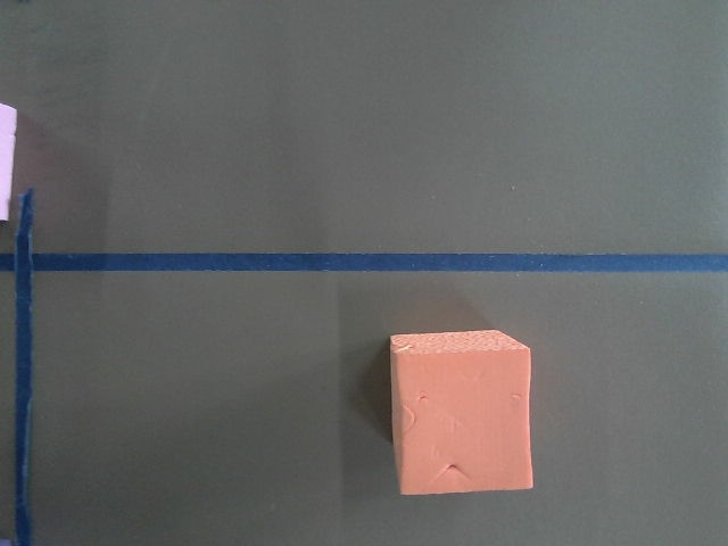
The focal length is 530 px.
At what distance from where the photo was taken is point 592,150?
0.951 ft

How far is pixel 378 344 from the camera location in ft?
0.957

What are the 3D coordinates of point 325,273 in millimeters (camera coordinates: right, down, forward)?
(-21, -1, 291)

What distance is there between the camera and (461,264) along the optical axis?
0.291m

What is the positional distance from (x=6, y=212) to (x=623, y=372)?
351 mm

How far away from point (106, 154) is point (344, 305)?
0.508 ft

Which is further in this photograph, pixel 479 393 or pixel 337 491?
pixel 337 491

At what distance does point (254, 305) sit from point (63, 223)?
115 millimetres

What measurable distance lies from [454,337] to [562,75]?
155 mm

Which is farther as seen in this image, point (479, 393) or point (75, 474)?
point (75, 474)

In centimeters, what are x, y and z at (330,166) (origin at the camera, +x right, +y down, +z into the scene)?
(-1.9, -6.0, 29.0)

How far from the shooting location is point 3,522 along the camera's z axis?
11.48 inches

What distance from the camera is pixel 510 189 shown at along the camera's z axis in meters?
0.290

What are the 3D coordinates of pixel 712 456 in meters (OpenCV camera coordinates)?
(0.194, 0.101, 0.293)

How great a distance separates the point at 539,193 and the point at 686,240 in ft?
0.279

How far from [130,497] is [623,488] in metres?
0.273

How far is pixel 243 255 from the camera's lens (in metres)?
0.291

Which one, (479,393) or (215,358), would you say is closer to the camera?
(479,393)

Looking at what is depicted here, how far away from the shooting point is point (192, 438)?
291 mm

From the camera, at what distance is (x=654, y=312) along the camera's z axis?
29.1cm

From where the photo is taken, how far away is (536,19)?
289 millimetres
